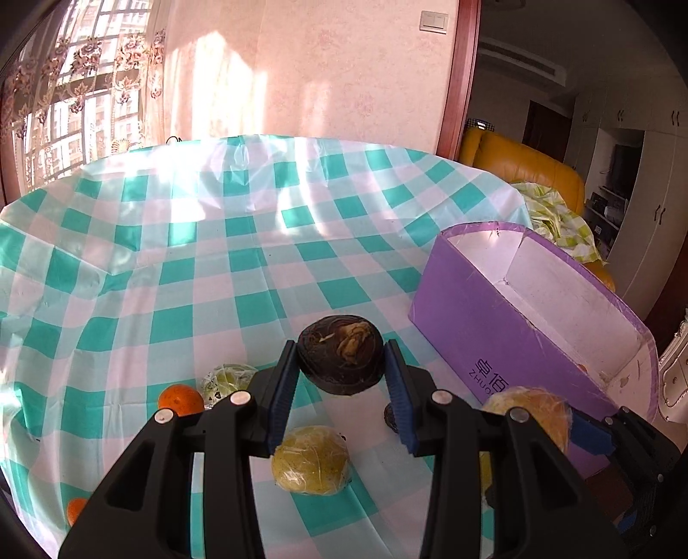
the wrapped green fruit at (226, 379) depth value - 19.0 centimetres
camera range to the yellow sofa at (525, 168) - 107.6 centimetres
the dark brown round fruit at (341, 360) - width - 3.7 centimetres
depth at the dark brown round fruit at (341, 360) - 10.7 centimetres
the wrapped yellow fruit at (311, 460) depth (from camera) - 15.6 centimetres
